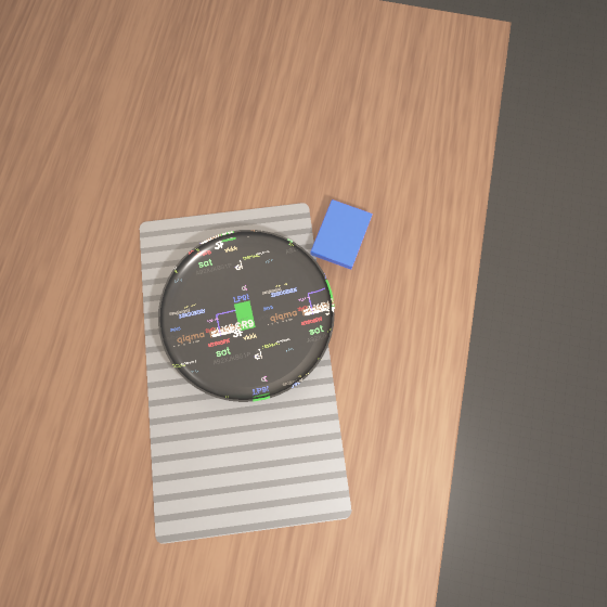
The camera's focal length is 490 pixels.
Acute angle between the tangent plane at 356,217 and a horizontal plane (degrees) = 0
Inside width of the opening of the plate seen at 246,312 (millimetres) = 209
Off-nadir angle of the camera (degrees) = 14
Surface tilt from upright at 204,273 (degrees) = 90
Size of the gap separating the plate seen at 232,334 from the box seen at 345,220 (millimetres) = 5
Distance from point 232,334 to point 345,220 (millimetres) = 203
